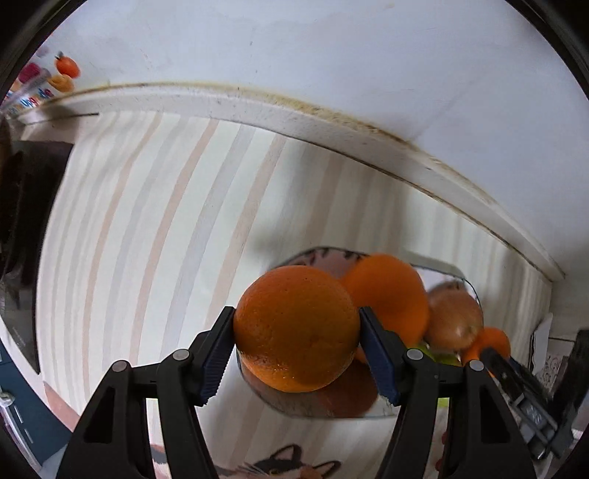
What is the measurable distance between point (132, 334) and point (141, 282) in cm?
6.0

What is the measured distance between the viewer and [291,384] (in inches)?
3.60

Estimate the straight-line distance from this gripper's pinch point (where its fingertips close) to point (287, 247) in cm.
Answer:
8.8

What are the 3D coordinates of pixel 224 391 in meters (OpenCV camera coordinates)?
(-0.072, 0.143, 0.188)

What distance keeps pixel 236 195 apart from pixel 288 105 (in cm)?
10.0

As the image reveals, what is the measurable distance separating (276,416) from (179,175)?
0.272m

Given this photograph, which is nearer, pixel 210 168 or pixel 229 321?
pixel 229 321

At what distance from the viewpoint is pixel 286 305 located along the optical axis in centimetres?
9.2

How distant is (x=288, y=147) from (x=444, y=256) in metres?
0.217

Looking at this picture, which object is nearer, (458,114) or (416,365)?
(416,365)

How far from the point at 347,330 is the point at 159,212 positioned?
207 mm

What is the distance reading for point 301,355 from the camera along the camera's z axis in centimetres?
8.8

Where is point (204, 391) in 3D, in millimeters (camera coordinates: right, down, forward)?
(-31, 48, 62)

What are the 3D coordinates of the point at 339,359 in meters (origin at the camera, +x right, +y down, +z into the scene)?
(0.020, 0.049, 0.092)

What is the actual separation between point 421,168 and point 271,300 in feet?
0.674

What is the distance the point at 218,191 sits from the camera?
0.681 feet

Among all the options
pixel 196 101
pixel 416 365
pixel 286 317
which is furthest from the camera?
pixel 196 101

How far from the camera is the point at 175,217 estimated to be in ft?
0.657

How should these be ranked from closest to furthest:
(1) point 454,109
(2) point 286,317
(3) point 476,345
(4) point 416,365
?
1. (4) point 416,365
2. (2) point 286,317
3. (1) point 454,109
4. (3) point 476,345

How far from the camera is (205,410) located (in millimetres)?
182

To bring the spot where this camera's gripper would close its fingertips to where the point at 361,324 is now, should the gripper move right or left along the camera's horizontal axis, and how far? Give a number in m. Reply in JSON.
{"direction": "right", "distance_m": 0.032}

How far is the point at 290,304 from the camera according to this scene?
3.62 inches

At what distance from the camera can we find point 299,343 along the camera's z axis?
8.8cm

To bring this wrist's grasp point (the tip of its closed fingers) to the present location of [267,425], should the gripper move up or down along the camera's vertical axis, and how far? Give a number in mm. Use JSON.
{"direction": "down", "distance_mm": 152}

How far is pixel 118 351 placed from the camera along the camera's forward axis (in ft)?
0.580

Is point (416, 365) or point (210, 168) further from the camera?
point (210, 168)

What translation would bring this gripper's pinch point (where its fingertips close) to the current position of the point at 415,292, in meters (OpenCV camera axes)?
(0.080, -0.006, 0.003)
